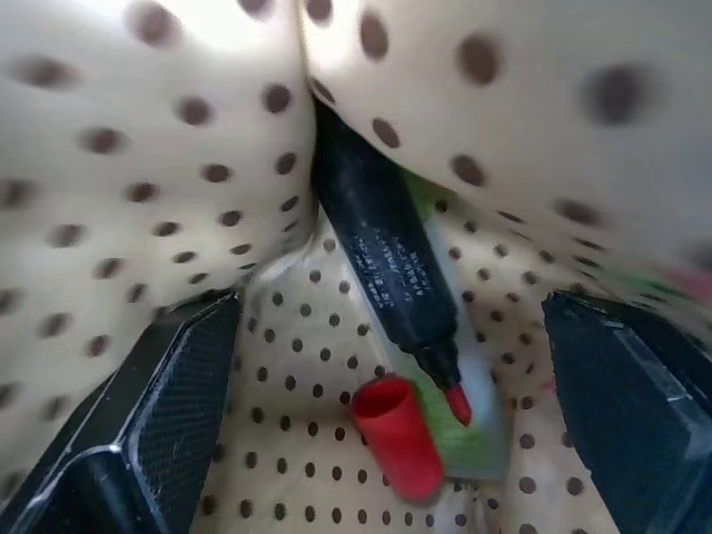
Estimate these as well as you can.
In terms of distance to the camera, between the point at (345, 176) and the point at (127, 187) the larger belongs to the point at (345, 176).
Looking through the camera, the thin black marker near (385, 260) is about 10.8 centimetres away.
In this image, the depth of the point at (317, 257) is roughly 12.3 centimetres.
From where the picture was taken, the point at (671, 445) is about 6.0 centimetres away.
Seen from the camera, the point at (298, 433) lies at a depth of 11.9 centimetres.
